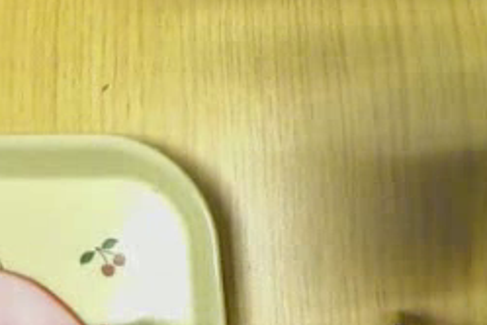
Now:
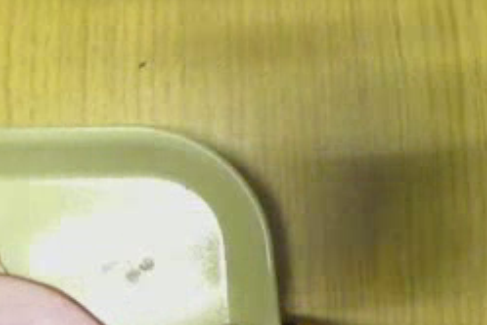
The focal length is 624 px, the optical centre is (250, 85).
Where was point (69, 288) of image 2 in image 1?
[45, 279]
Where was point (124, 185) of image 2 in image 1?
[92, 185]
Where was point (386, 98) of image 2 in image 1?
[330, 112]
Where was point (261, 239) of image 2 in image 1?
[206, 246]
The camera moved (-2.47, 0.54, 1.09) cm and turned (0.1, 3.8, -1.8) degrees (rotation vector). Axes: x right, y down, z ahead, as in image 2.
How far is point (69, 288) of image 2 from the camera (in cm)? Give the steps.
In image 1: (45, 279)
Lens distortion: too large to triangulate
Estimated depth ≈ 14.3 cm
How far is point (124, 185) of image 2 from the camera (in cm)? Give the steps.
In image 1: (92, 185)
Lens distortion: too large to triangulate
Estimated depth ≈ 15.0 cm
